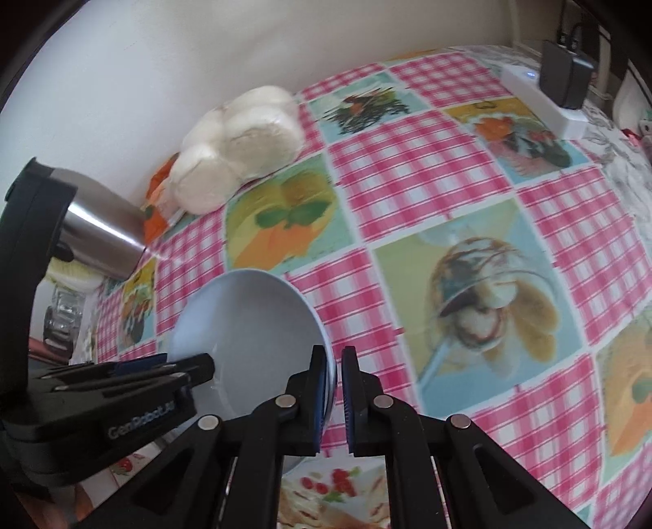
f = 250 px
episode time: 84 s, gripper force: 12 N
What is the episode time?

84 s

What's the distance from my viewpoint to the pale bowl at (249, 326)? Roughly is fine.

148 mm

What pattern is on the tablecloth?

It has pink and white checked squares alternating with pictures of food.

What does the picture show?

A black gripper reaches toward a white bowl on a table with a checked, food-printed tablecloth, with a bag of white round items, a metal container and a power strip nearby.

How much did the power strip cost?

Can't tell from the photo.

